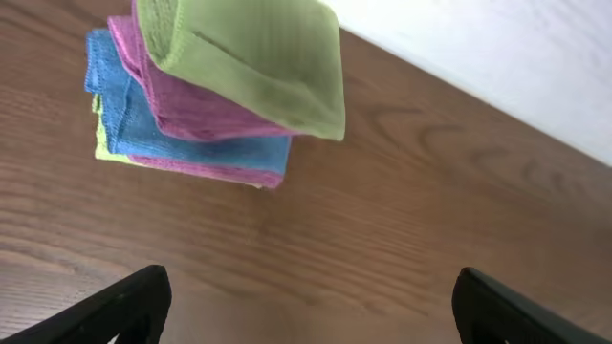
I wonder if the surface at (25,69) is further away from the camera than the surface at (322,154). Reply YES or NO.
NO

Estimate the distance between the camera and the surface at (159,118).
The surface at (159,118) has a depth from the camera of 210 mm.

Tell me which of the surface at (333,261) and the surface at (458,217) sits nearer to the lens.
For the surface at (333,261) versus the surface at (458,217), closer to the camera is the surface at (333,261).

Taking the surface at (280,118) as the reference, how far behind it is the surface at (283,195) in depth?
Relative to the surface at (280,118), the surface at (283,195) is further back by 130 mm.

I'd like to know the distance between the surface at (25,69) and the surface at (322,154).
The vector from the surface at (25,69) to the surface at (322,154) has a length of 296 mm.

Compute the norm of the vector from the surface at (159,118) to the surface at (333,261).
The surface at (159,118) and the surface at (333,261) sit about 250 mm from each other.

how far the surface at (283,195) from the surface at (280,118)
The Euclidean distance from the surface at (283,195) to the surface at (280,118) measures 146 mm.

